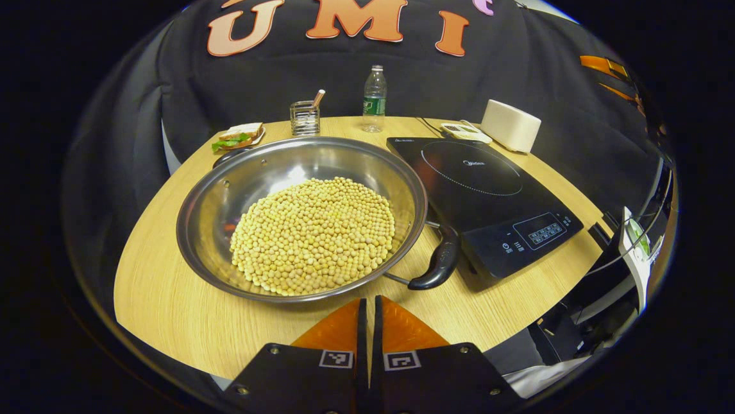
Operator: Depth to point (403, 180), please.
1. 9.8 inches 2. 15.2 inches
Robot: 1
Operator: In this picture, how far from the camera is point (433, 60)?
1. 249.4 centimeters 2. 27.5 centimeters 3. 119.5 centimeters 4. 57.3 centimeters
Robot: 4
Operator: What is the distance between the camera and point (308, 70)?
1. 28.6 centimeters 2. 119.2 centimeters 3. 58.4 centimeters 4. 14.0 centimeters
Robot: 3
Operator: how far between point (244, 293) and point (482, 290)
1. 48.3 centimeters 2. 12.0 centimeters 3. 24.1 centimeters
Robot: 3
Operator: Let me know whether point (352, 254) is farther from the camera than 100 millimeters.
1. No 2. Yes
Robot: 2
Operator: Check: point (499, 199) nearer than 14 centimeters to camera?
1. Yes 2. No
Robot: 2
